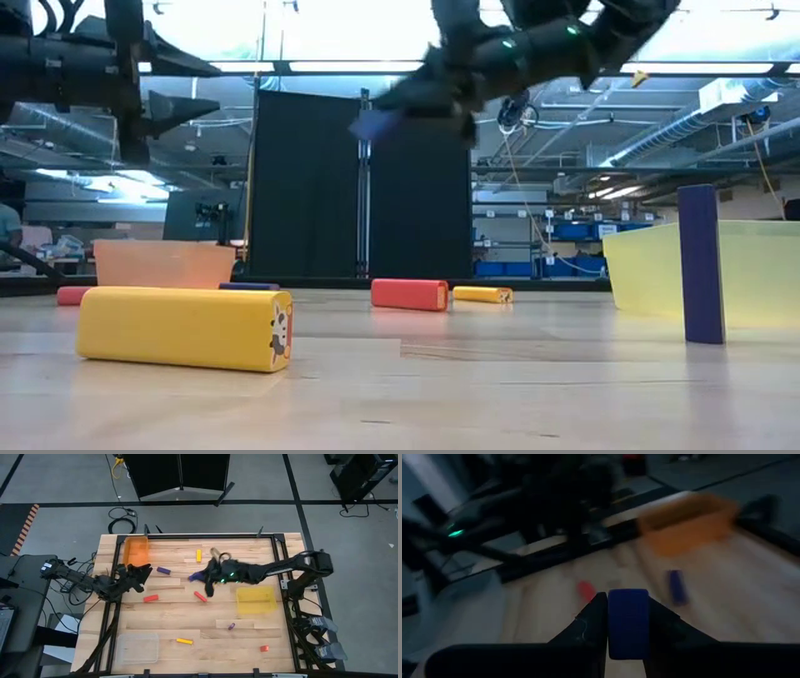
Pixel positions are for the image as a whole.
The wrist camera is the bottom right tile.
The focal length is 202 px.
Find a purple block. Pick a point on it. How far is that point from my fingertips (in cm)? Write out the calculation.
Where the fingertips would meet: at (622, 600), depth ≈ 10.9 cm
Purple block: at (628, 622), depth ≈ 7.5 cm
Ahead = object depth − fingertip depth = 7.5 − 10.9 = -3.4 cm
Right of the fingertips ≈ -0.1 cm
Down from the fingertips ≈ 0.2 cm
Total distance = √(ahead² + right² + down²) = √((-3.4)² + (-0.1)² + 0.2²) = 3.4 cm
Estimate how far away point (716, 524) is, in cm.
41.0
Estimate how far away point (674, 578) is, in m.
0.36
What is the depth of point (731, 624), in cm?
28.4
